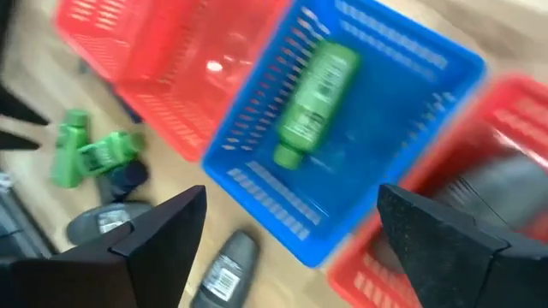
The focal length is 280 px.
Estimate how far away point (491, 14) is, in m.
0.177
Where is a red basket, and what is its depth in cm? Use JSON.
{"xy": [509, 114], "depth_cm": 15.9}
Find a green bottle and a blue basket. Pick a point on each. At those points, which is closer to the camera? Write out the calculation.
Green bottle: pixel (326, 78), depth ≈ 19.5 cm
Blue basket: pixel (309, 202), depth ≈ 23.4 cm
Compare the depths: 19.5 < 23.4
Answer: green bottle
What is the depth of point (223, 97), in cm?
26.4
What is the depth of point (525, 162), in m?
0.146
